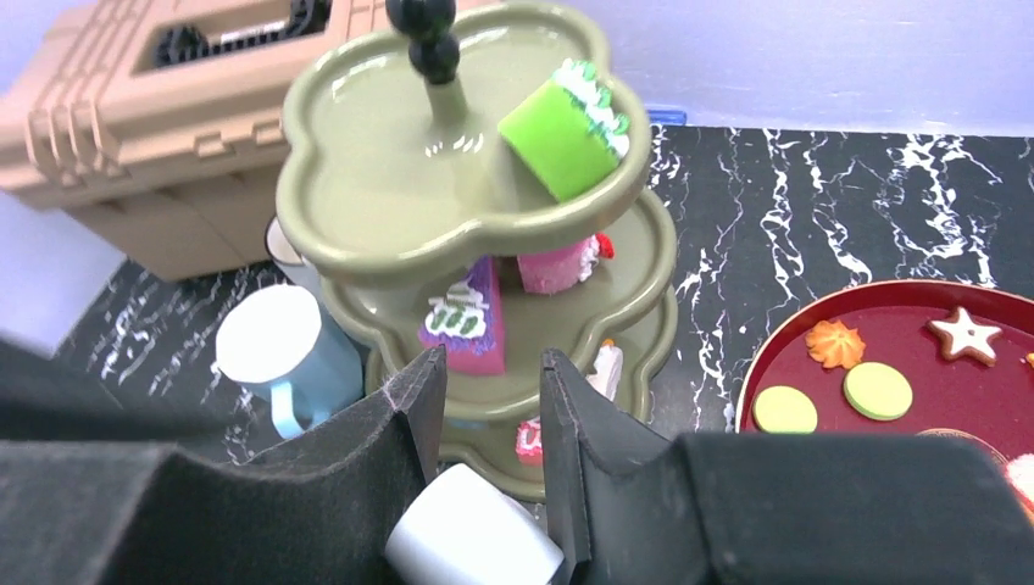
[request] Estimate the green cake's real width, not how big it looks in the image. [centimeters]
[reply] Approx. 4.4 centimetres
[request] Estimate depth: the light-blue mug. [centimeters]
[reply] Approx. 38.0 centimetres
